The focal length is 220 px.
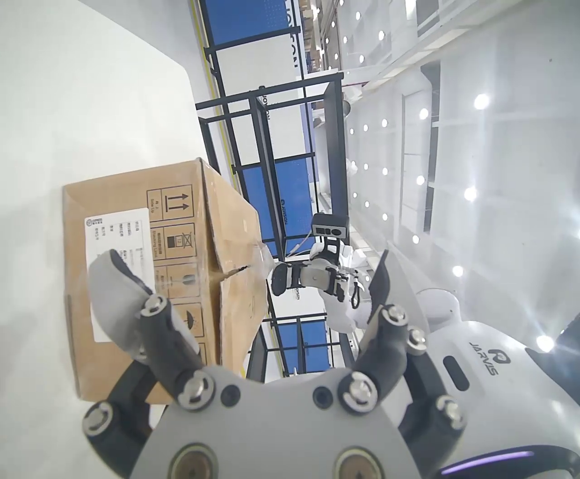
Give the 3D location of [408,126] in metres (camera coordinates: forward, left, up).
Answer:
(4.708, -2.941, 2.610)

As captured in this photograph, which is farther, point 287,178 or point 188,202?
point 287,178

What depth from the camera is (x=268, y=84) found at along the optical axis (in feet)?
8.46

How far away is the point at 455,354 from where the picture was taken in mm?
393

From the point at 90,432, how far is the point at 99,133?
1.157 ft

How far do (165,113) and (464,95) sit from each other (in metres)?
5.08

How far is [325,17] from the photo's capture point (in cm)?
410.3

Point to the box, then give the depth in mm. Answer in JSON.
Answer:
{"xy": [204, 236], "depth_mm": 209}

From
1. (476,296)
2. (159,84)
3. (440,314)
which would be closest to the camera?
(159,84)

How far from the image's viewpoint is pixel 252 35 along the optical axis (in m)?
2.38

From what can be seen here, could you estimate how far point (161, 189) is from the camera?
21.2cm

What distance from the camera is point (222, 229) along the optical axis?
0.24m

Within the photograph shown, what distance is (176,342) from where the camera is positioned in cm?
6.8

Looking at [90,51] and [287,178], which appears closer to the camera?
[90,51]

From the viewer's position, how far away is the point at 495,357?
0.35 meters

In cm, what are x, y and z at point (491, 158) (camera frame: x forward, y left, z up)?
(324.6, -344.7, 136.2)

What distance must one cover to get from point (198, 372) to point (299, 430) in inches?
1.20

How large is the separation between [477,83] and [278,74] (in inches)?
130.65
